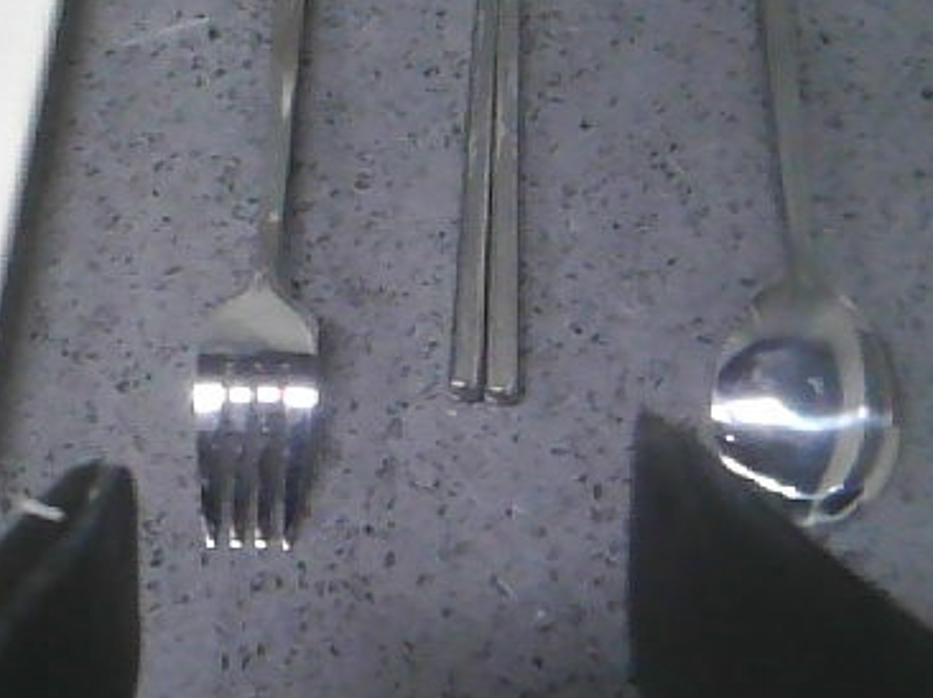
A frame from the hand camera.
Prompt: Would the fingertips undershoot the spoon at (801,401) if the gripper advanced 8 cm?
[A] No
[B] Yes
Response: B

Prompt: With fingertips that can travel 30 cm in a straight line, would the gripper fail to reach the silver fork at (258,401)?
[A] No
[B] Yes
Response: A

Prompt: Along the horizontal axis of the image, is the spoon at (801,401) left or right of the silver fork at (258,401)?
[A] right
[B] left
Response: A

